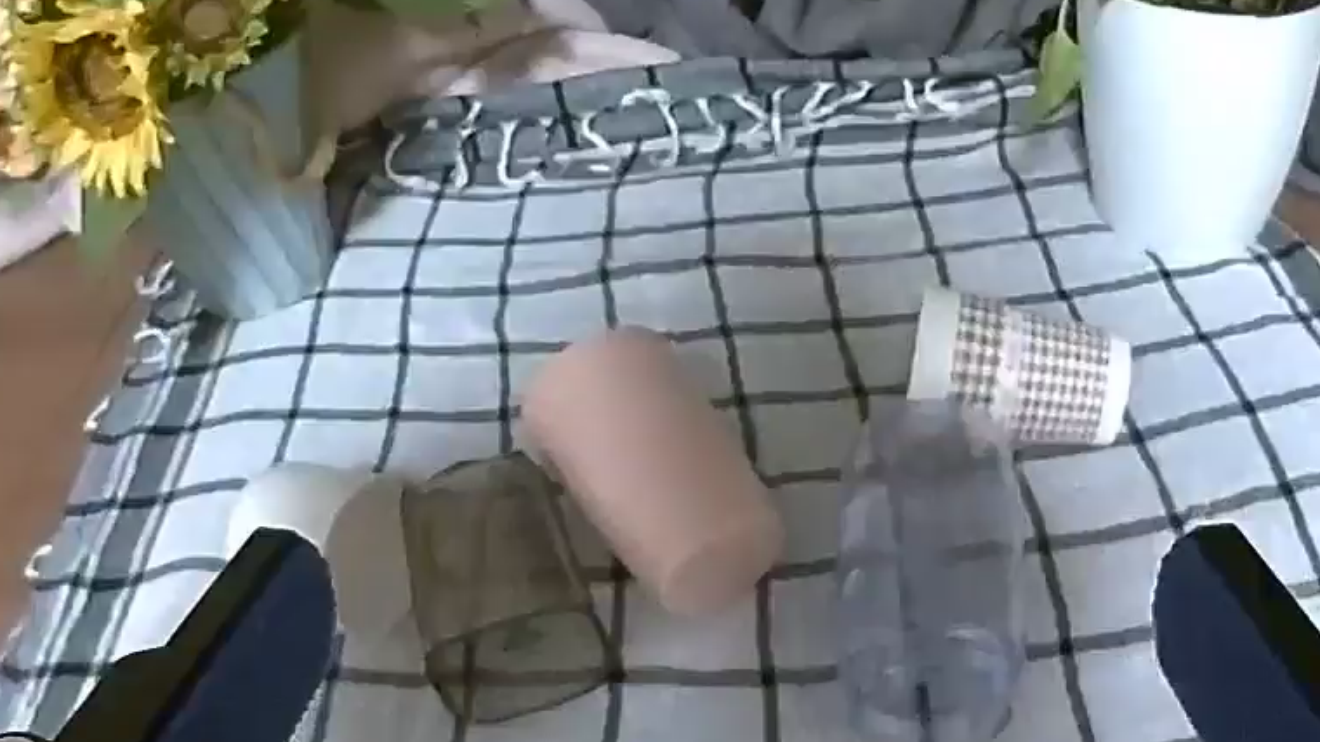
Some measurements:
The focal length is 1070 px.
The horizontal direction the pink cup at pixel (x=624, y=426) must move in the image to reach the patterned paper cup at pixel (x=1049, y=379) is right.
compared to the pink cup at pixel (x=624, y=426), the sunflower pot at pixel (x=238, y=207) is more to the left in this shot.
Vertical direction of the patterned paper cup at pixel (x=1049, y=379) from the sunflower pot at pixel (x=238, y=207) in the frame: down
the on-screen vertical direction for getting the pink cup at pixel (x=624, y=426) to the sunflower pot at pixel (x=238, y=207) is up
